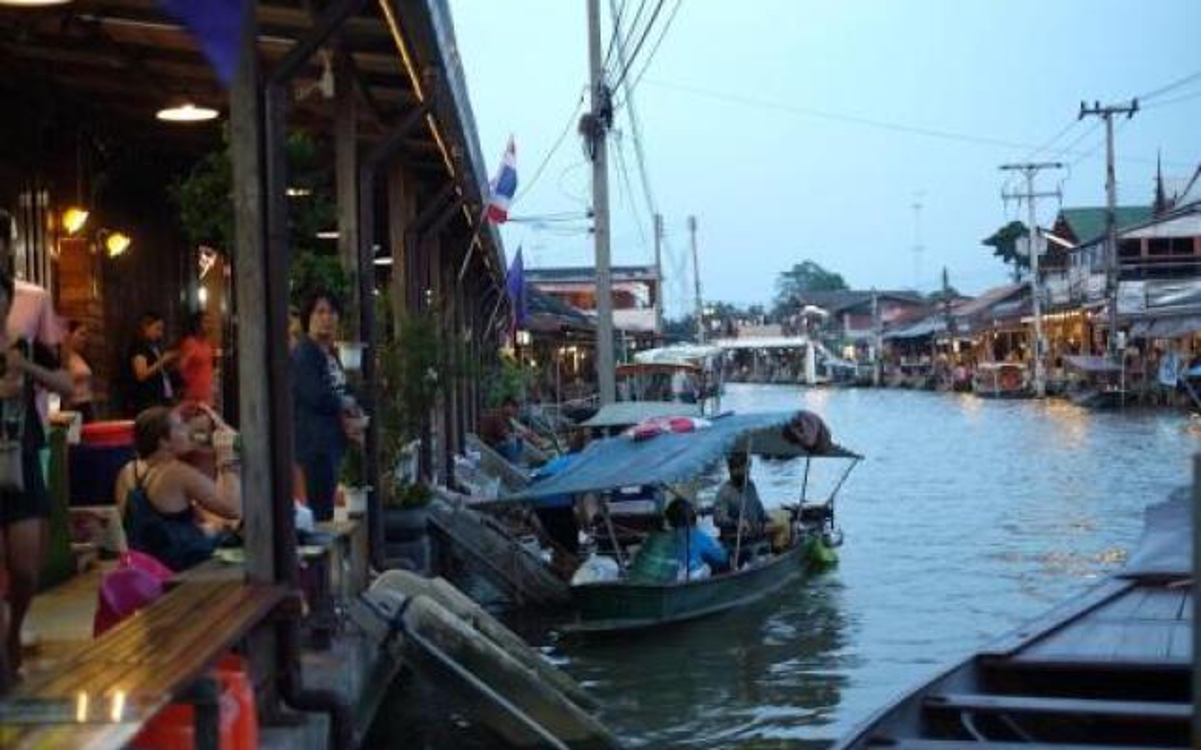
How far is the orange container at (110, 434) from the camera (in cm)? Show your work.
Edges: (80, 433), (133, 433)
Real size ≈ 35.4 cm
Size in the image = 133 - 80 = 53 px
Focal length ≈ 1430 px
Distance = focal length × real size / size in the image = 1430 × 35.4 / 53 = 955.1 cm
